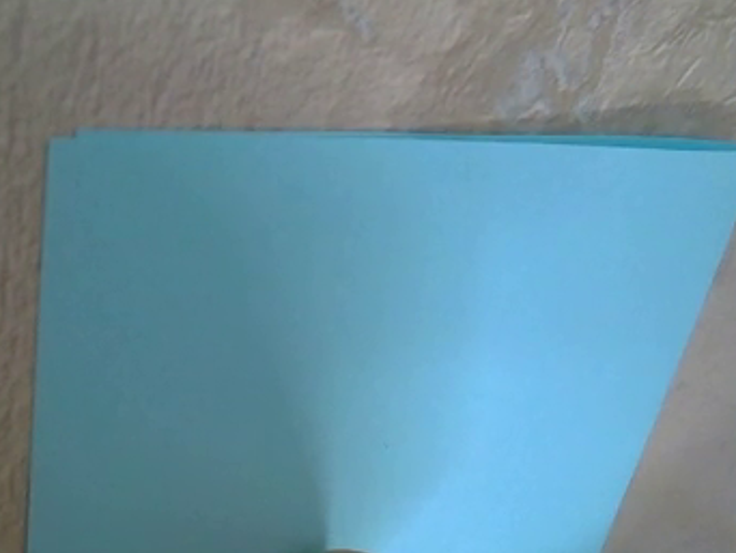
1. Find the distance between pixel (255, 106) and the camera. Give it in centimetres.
Around 6.3 centimeters.
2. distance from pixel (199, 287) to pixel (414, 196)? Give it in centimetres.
The distance is about 2.3 centimeters.
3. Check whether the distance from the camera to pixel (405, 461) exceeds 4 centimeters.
Yes
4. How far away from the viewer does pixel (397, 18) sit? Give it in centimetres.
Looks like 7.0 centimeters.
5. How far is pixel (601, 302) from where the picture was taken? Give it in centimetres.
Roughly 10.9 centimeters from the viewpoint.
